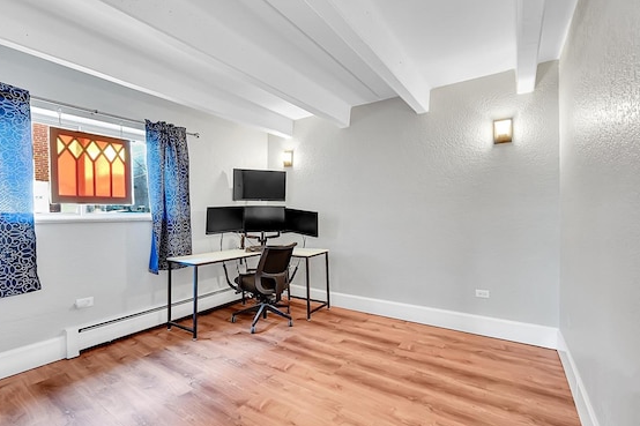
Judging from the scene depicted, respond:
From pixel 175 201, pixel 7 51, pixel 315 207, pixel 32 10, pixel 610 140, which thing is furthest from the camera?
pixel 315 207

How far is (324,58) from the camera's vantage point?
9.06 feet

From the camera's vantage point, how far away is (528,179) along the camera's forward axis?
2.95 metres

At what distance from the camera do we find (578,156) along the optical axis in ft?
6.50

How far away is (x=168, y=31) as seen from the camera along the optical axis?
6.43ft

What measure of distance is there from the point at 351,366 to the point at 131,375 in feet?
5.78

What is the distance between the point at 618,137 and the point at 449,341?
2374 mm

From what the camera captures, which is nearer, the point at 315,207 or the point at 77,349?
the point at 77,349

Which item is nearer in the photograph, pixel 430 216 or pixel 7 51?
pixel 7 51

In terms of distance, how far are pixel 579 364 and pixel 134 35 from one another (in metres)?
3.81

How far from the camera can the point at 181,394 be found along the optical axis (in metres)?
2.15

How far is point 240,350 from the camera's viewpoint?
2.84 meters

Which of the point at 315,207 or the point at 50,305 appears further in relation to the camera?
the point at 315,207

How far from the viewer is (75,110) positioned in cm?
273

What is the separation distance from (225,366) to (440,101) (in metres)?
3.38

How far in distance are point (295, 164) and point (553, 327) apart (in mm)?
3513

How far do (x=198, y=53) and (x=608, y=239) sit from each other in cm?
262

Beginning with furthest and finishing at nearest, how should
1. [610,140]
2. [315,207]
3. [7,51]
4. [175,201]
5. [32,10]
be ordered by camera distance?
[315,207] → [175,201] → [7,51] → [32,10] → [610,140]

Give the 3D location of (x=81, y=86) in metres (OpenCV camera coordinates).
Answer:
(-2.17, -1.16, 2.79)

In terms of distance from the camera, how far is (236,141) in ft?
14.2

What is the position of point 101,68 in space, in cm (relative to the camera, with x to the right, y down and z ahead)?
(-169, -111, 237)

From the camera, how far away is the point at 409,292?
3606 millimetres

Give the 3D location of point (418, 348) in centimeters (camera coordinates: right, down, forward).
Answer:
(93, 127, 290)
